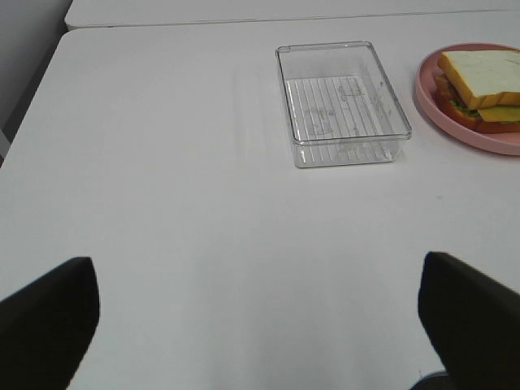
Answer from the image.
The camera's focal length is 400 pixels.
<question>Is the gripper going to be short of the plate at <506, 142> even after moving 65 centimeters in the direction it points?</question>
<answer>no</answer>
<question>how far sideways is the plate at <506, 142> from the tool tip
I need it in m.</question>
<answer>right 0.286 meters</answer>
